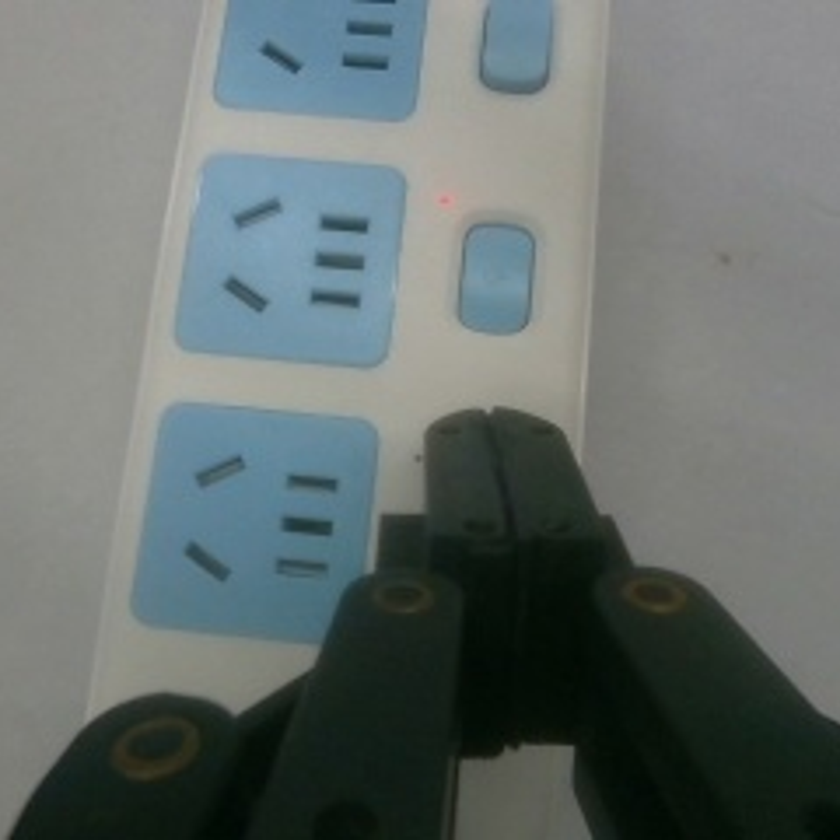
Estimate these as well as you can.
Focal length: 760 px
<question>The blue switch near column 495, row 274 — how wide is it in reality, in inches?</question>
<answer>0.4 inches.</answer>
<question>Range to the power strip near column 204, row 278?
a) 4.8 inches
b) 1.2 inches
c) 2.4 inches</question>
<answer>a)</answer>
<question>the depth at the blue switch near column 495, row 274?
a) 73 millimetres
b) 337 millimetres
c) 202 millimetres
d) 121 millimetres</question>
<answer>d)</answer>
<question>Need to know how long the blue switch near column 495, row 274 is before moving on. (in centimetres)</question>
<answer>1.8 centimetres.</answer>
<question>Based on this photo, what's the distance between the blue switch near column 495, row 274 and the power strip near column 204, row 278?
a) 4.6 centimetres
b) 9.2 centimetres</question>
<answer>a)</answer>
